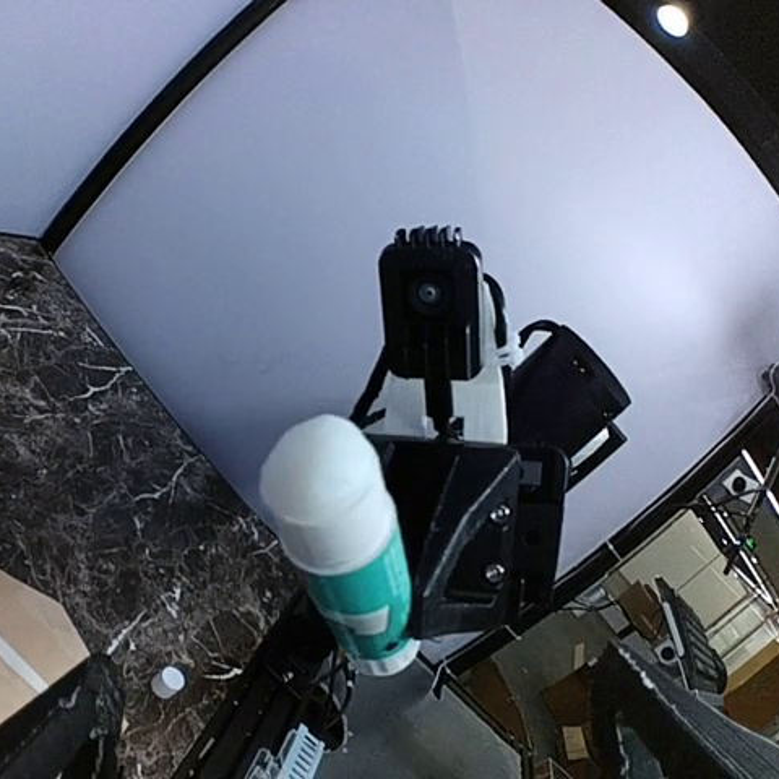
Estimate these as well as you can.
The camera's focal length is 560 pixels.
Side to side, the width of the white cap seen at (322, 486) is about 1.9 centimeters.
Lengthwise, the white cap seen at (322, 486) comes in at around 2.9 centimeters.
